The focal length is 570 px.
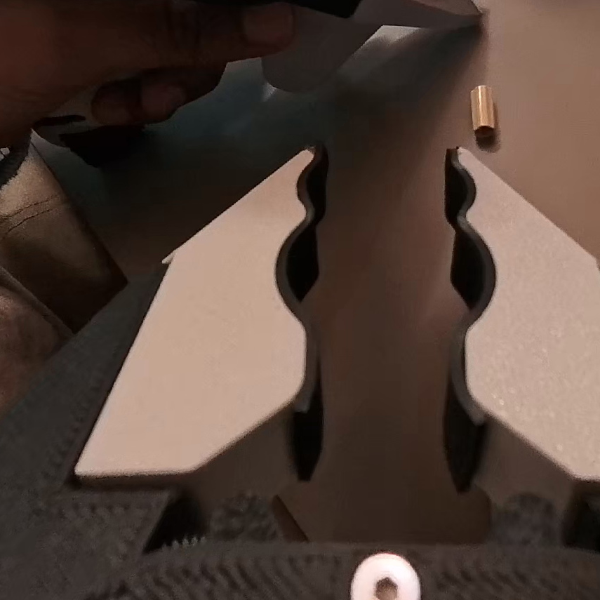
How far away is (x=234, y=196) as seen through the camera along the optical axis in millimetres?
199

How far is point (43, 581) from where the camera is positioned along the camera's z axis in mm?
64

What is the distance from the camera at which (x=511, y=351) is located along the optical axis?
77mm

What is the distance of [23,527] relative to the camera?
0.07m

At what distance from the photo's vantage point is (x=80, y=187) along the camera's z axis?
22.4 cm

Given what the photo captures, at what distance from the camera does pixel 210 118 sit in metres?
0.21

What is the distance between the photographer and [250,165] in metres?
0.20

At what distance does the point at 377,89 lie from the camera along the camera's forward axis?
7.56 inches
